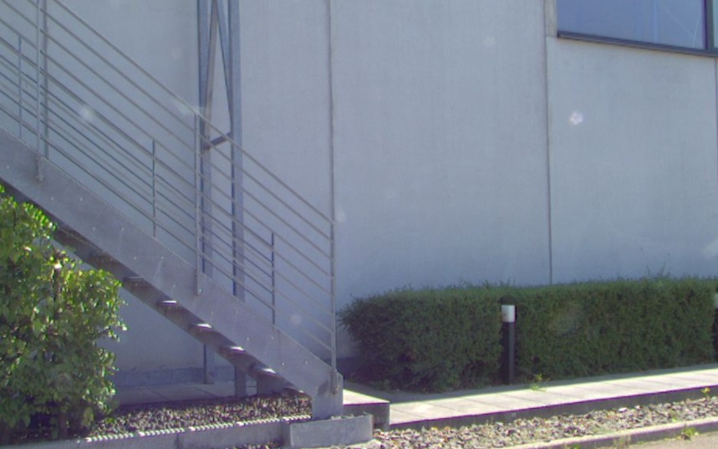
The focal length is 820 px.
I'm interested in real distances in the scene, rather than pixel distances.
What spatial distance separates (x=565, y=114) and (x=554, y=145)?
0.41 m

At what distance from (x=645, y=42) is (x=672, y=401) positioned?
16.6 feet

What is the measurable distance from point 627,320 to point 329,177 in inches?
131

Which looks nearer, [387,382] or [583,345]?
[387,382]

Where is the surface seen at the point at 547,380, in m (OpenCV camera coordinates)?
(1.82, 1.46, 8.24)

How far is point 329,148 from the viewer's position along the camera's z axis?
8462 mm

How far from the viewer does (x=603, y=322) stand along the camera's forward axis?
8.56 meters

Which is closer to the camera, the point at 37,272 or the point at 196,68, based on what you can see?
the point at 37,272

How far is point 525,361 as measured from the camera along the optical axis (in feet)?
26.6

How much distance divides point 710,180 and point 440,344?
5.54 meters

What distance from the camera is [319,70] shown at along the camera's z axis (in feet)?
27.7

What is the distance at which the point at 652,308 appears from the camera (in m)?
8.89

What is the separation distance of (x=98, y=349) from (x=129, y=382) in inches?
86.6

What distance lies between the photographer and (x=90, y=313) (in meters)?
5.01

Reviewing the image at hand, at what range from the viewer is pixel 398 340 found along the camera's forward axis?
7570 millimetres

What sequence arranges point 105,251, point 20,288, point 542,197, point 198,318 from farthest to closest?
point 542,197 > point 198,318 > point 105,251 > point 20,288

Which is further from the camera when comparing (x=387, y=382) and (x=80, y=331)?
(x=387, y=382)

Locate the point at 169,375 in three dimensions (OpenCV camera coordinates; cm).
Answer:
(-176, 134, 745)

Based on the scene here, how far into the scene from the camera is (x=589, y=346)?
27.7 feet

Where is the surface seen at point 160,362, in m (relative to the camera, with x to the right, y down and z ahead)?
(-1.86, 1.23, 7.46)

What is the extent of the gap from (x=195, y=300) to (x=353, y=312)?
2870mm

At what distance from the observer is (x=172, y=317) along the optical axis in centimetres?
632

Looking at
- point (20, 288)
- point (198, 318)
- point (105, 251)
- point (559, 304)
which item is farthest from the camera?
point (559, 304)
